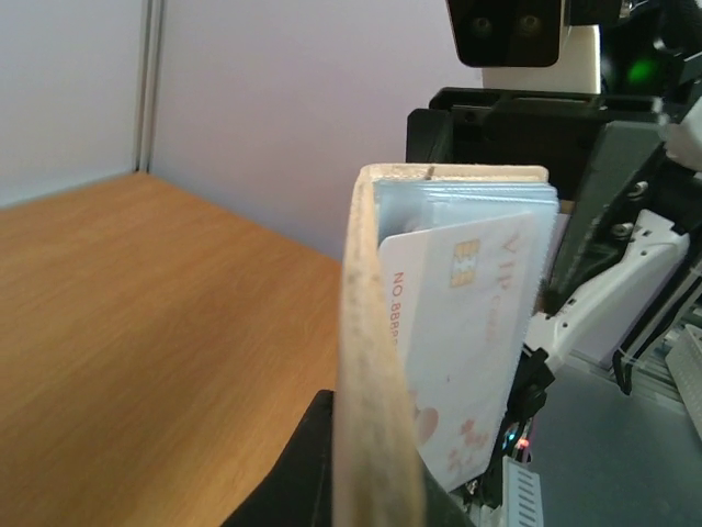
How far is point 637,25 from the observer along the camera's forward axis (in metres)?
0.237

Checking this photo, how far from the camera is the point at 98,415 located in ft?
1.354

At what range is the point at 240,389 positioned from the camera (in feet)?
1.612

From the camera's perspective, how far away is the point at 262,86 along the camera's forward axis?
76.7 cm

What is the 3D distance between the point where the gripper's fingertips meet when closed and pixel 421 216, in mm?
50

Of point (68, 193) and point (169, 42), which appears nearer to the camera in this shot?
point (68, 193)

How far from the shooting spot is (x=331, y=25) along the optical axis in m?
0.694

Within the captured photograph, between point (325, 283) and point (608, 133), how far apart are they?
596 millimetres

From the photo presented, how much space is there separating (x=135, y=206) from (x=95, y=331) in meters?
0.322

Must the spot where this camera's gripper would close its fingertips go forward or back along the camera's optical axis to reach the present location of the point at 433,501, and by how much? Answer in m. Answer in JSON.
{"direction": "back", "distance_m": 0.043}

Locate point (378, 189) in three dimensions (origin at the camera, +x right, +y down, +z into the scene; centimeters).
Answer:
(0.8, -1.8, 10.9)

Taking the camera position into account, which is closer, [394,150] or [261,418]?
[261,418]

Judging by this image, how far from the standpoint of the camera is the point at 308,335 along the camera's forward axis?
60.8cm

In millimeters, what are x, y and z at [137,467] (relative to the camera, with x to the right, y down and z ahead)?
(-189, 186, 383)

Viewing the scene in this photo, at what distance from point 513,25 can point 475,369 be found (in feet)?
0.426

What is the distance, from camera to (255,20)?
0.730 m

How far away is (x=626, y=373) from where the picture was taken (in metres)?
0.737

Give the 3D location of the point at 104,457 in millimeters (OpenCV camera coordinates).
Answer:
(-218, 177, 382)

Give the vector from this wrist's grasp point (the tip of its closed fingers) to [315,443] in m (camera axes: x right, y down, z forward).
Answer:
(-0.006, -0.006, -0.029)

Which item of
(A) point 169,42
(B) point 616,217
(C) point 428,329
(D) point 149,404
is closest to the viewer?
(C) point 428,329

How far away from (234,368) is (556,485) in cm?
41.0

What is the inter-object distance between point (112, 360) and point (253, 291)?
0.227m

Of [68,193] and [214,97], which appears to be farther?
[214,97]

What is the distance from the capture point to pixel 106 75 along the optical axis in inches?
29.29

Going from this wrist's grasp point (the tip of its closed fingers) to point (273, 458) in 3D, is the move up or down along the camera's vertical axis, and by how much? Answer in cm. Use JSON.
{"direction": "down", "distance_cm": 16.6}

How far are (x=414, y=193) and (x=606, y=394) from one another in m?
0.755

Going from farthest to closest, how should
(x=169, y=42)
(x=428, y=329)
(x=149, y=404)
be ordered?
1. (x=169, y=42)
2. (x=149, y=404)
3. (x=428, y=329)
